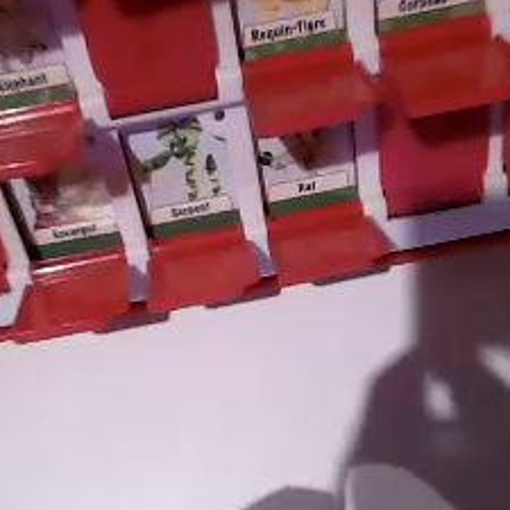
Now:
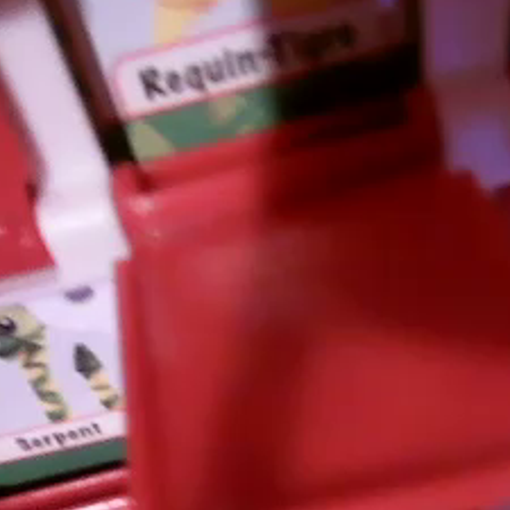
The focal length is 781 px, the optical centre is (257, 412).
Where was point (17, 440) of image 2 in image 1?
[171, 209]
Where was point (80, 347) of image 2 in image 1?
[209, 155]
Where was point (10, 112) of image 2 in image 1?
[213, 36]
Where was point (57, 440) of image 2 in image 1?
[189, 212]
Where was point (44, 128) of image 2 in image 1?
[222, 43]
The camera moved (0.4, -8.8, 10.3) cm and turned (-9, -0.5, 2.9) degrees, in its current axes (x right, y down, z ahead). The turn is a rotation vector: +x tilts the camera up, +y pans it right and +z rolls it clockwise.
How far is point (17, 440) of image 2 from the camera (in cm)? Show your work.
Same point in image 1: (171, 209)
Lens distortion: small
Without the rotation = (171, 209) rotated by (9, 0.5, -2.9) degrees = (159, 76)
Shift in y = 76 - 440 = -364 px
Pixels from centre = 76 - 412 = -336 px
Depth = (focal length * move down - pixels from centre * move ahead) / shift = (781 * (-8.8) - (-336) * 10.3) / (-364) = (-6872.8 - (-3460.8)) / (-364) = -3412 / (-364) = 9.4 cm
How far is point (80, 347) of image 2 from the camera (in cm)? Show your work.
Same point in image 1: (209, 155)
Lens distortion: small
Without the rotation = (209, 155) rotated by (9, 0.5, -2.9) degrees = (196, 13)
Shift in y = 13 - 347 = -334 px
Pixels from centre = 13 - 412 = -399 px
Depth = (focal length * move down - pixels from centre * move ahead) / shift = (781 * (-8.8) - (-399) * 10.3) / (-334) = (-6872.8 - (-4109.7)) / (-334) = -2763.1 / (-334) = 8.3 cm
